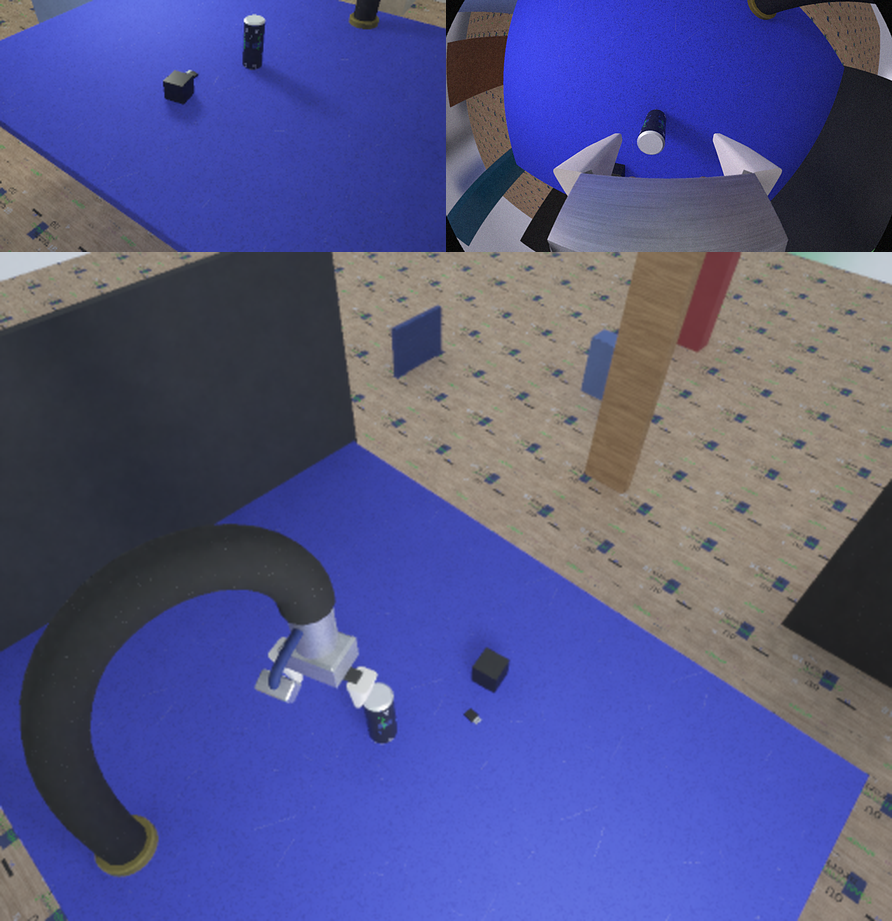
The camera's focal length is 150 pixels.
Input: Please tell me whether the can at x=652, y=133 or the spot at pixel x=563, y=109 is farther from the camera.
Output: The spot at pixel x=563, y=109
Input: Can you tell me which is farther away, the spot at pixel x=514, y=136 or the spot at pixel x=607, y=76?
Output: The spot at pixel x=514, y=136
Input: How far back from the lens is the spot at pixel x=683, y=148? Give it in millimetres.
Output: 435 mm
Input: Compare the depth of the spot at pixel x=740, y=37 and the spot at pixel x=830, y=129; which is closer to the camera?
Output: The spot at pixel x=740, y=37
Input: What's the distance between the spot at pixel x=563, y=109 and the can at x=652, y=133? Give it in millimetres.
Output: 327 mm
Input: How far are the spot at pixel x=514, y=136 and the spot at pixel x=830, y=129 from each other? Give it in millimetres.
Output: 1406 mm
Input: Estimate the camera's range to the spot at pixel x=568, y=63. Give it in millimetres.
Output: 327 mm
